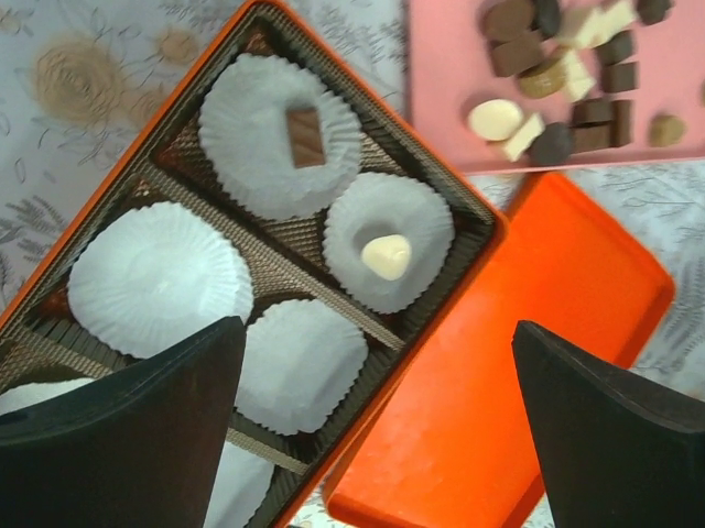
If some code reports x(the chocolate located at (305, 138)) < x(the lid located at (572, 277)) for this photo, which way across the image, left or right, does its x-axis run?
right
Is the strip of image to the left of the pink tray located at (692, 46) wider than the strip to its right?
yes
If the lid located at (572, 277) is dragged toward the chocolate located at (305, 138), which side of the lid located at (572, 277) trails, left or right?
right
Suppose a toy car drives from the pink tray located at (692, 46) straight to the photo's right side. Does it have to cross the middle of the photo?
no
After mirroring the image top-to-bottom, which would appear higher, the chocolate located at (305, 138) or the lid located at (572, 277)?
the lid
